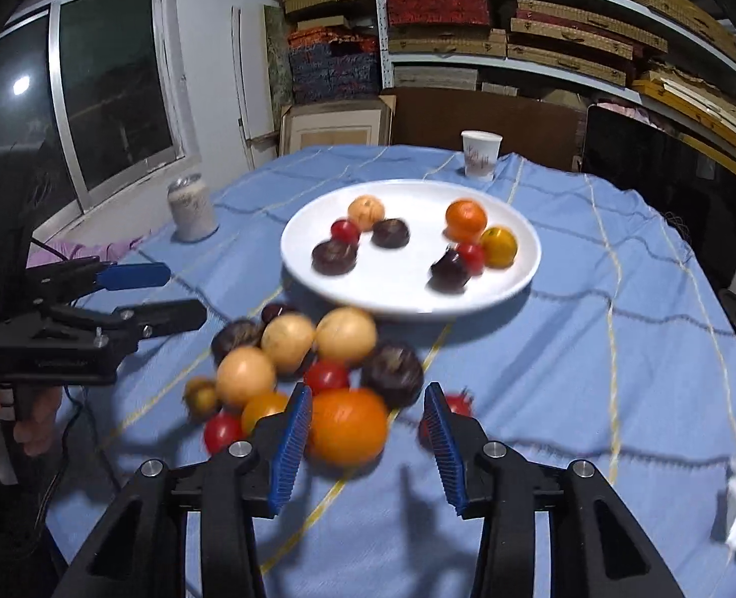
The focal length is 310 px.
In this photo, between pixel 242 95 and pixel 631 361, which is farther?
pixel 242 95

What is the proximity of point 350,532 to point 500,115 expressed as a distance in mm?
1418

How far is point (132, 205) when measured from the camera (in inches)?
39.72

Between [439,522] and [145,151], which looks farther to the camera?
[145,151]

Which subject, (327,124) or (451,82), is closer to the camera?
(451,82)

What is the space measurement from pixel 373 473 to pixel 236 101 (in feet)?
5.555

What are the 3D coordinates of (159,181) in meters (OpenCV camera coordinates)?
(-0.932, -0.538, 1.088)

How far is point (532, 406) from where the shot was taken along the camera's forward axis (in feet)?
0.572

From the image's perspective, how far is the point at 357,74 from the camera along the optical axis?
128.8 centimetres

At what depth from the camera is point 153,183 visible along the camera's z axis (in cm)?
106.7

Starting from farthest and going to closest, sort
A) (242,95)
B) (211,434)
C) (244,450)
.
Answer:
(242,95), (211,434), (244,450)

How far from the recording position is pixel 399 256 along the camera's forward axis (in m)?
0.307

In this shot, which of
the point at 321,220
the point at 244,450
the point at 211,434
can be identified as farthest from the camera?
the point at 321,220

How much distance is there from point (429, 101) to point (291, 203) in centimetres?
109.9

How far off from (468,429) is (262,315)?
0.189 meters

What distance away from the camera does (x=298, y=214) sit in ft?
1.079

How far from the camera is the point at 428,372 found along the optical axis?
0.207 m

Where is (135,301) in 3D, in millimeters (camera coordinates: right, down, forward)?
(-280, 0, 298)

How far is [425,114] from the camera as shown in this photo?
1.208 metres

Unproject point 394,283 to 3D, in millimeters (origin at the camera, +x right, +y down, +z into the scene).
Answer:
(24, -14, 274)

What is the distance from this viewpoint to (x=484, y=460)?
6.9 cm

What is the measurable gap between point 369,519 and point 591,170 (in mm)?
1365

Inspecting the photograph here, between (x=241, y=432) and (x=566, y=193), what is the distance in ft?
1.966
